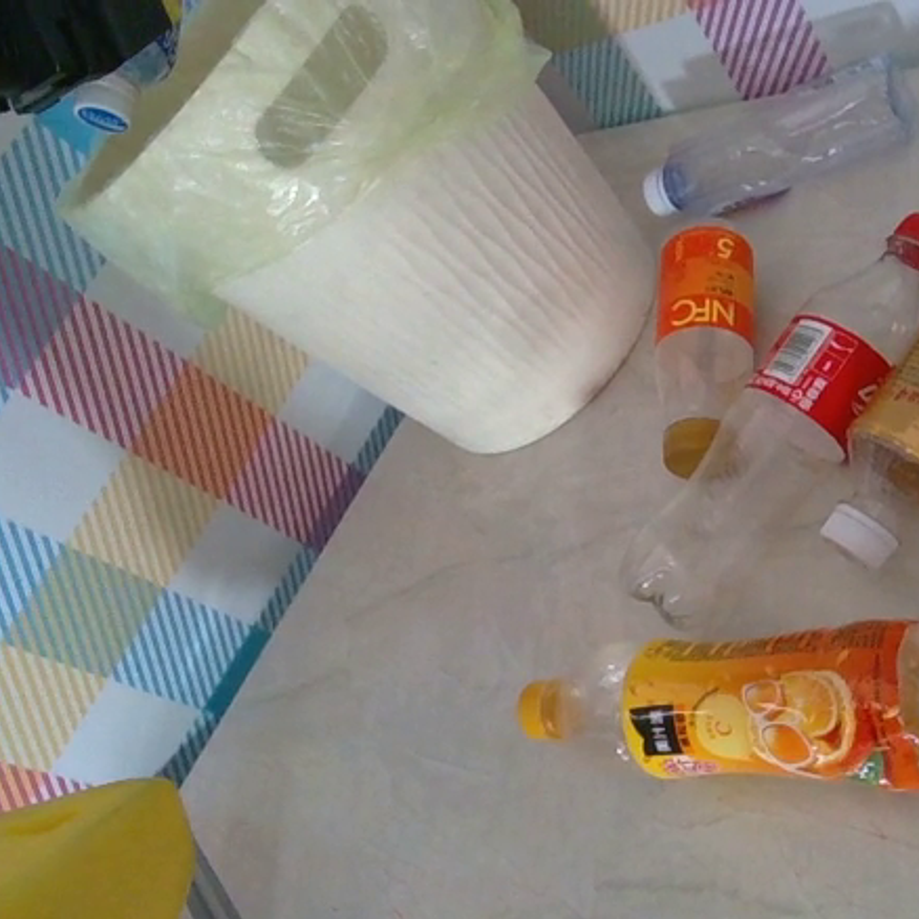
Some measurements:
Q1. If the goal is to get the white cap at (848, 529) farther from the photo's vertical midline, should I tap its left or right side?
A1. left

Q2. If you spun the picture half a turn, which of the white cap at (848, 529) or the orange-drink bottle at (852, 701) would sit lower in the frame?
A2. the white cap

